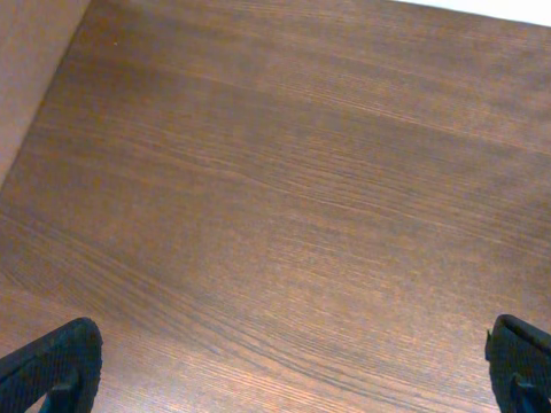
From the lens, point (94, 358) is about 8 cm away.
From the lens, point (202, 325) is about 37 cm away.
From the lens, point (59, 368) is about 7 cm away.
